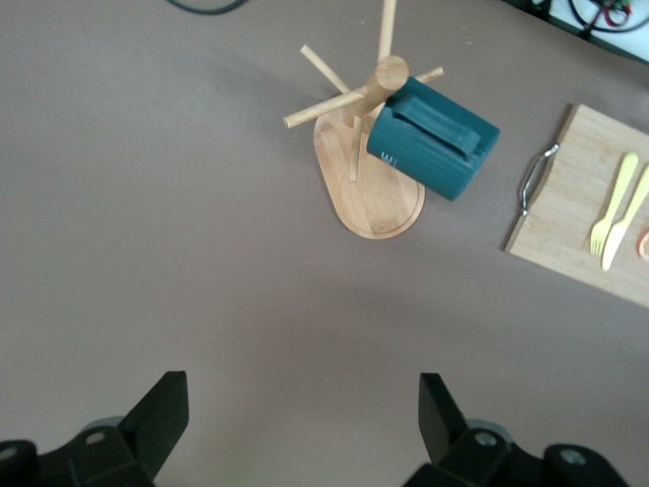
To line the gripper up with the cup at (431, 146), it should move 10 centimeters to the right and 13 centimeters up.
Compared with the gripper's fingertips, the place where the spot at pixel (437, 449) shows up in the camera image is lower.
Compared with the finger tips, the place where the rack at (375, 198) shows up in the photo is higher.
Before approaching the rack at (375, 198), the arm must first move 8 centimeters to the right and 10 centimeters up.
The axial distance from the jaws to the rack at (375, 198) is 43 centimeters.
